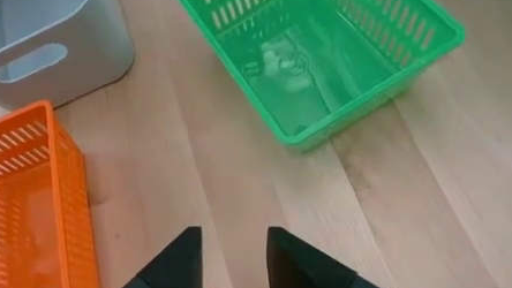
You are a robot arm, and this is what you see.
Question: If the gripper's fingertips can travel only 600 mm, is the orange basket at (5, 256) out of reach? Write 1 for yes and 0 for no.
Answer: 0

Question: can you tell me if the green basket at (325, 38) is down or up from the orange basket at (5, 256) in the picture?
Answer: Up

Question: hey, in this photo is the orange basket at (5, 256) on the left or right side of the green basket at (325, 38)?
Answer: Left

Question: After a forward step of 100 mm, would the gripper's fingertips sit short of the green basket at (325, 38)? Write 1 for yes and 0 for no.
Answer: 1

